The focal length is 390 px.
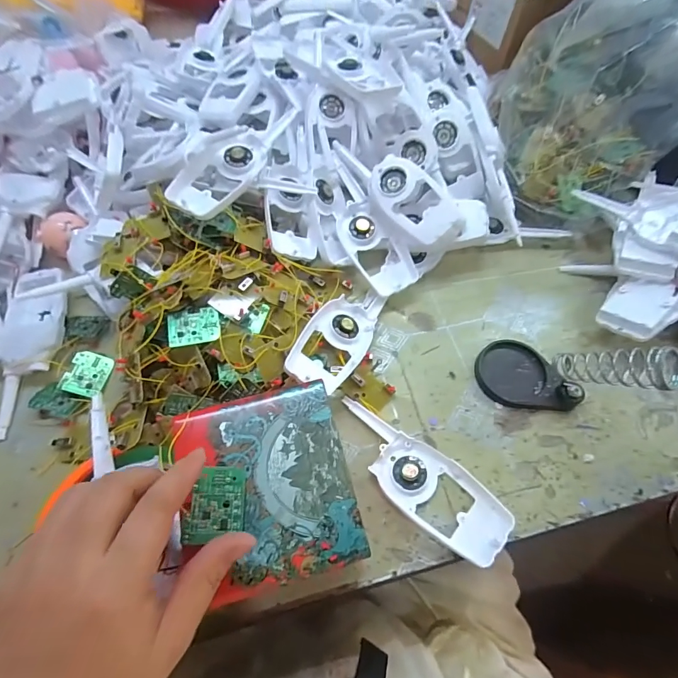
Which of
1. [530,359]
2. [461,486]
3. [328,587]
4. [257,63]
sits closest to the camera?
[328,587]

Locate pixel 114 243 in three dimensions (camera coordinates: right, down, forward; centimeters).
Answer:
(-20.8, -8.8, 36.1)

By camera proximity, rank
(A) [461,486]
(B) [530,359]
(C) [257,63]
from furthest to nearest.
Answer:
(C) [257,63]
(B) [530,359]
(A) [461,486]

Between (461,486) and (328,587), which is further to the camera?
(461,486)

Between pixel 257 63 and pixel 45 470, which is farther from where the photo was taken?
pixel 257 63

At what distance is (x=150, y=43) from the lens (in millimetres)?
598

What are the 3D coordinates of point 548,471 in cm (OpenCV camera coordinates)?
(18.2, 11.5, 33.9)

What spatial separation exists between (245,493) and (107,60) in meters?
0.615

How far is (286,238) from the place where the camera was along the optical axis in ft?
1.332

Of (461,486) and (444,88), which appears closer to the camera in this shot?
(461,486)

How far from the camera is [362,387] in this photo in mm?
368

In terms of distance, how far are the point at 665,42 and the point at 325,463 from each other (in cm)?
57.5

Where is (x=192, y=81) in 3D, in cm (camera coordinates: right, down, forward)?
(-19.3, -34.1, 51.5)

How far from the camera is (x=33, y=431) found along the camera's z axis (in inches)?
13.87

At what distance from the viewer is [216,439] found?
25.9cm

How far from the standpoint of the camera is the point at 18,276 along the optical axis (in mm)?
406

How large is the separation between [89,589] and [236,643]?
0.904 ft

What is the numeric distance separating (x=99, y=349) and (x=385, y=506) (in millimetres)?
315

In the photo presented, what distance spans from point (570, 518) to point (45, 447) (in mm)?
454

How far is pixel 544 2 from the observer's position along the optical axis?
48.8 centimetres

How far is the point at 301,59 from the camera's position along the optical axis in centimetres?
44.6

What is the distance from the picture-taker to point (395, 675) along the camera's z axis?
300 mm

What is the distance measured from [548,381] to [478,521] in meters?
0.148
